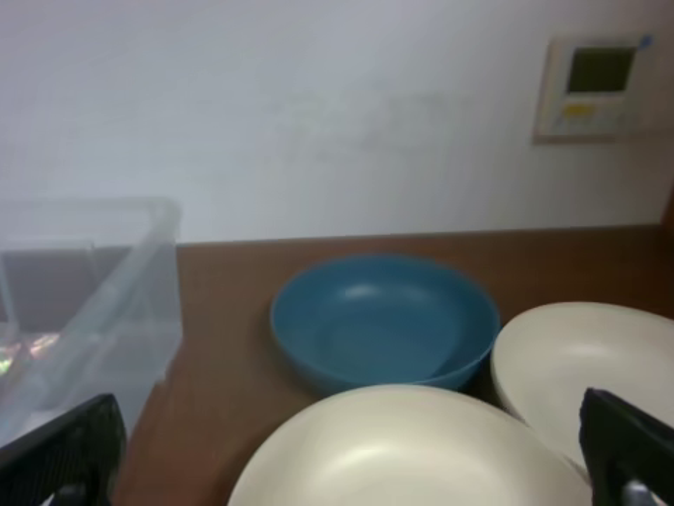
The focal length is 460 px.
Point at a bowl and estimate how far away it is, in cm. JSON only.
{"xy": [384, 318], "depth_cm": 46.7}
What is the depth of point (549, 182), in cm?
64.3
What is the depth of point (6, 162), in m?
0.571
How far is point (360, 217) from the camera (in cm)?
64.6
